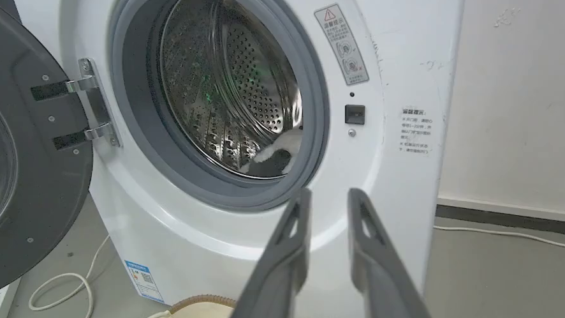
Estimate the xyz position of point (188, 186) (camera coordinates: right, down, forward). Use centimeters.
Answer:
(-15.3, 4.5, 53.0)

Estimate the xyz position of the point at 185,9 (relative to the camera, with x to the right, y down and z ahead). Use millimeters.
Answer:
(-143, -223, 498)

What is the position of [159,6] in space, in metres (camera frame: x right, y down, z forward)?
(-0.162, -0.201, 0.444)

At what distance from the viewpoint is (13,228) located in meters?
0.487

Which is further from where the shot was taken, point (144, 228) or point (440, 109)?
point (144, 228)

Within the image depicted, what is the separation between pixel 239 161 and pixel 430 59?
437mm

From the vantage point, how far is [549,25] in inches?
23.98

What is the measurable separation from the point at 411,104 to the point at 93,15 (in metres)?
0.443

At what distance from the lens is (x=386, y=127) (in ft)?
1.040

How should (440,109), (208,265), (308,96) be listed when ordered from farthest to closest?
(208,265) > (308,96) > (440,109)

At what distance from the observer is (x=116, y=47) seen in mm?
466

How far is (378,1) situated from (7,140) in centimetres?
50.8

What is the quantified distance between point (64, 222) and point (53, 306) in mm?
427

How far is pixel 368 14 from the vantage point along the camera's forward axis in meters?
0.284

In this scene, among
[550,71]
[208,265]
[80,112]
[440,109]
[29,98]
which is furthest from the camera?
[550,71]

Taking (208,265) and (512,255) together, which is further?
(512,255)

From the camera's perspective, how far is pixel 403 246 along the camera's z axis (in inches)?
14.28

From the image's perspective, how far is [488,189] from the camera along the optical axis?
0.798m

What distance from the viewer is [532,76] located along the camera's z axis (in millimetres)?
657

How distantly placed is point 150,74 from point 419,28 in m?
0.426

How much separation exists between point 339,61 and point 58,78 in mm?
404

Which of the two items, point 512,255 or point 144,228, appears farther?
point 512,255

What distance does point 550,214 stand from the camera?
0.730m
